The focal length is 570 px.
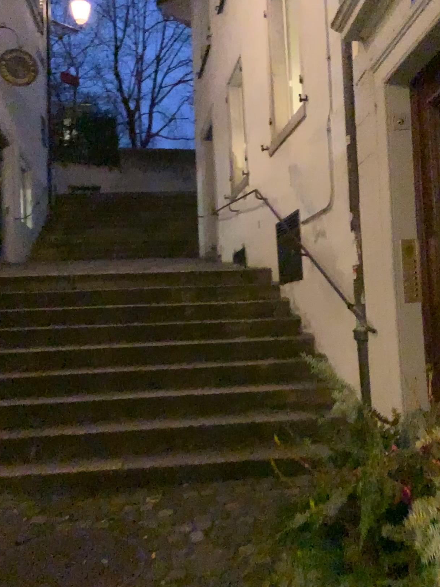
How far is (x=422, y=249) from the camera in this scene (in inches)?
112

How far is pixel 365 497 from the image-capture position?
120 centimetres

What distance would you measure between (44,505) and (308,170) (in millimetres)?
3102

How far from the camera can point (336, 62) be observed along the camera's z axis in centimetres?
385

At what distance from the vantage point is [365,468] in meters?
1.22

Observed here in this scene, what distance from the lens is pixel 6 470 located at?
3.42m

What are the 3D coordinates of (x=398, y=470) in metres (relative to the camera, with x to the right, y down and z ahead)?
(0.38, 0.38, 1.23)

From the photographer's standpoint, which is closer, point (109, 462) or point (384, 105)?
point (384, 105)

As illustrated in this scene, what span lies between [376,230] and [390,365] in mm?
724

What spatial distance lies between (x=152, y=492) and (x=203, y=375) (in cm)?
129

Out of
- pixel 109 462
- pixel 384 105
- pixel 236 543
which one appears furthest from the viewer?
pixel 109 462

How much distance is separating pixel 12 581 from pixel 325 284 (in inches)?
109

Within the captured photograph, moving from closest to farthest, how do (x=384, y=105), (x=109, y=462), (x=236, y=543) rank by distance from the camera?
(x=236, y=543) < (x=384, y=105) < (x=109, y=462)

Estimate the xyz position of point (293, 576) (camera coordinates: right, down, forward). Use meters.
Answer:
(0.15, 0.60, 1.21)

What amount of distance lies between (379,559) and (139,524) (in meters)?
1.96

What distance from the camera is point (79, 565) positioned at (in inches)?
99.2

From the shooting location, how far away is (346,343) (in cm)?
385

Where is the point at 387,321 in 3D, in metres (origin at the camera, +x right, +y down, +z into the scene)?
(0.88, 0.15, 3.01)

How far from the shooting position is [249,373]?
4414 mm

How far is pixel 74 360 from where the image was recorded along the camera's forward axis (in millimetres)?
4655

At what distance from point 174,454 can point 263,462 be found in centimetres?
57

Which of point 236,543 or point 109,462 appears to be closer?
point 236,543
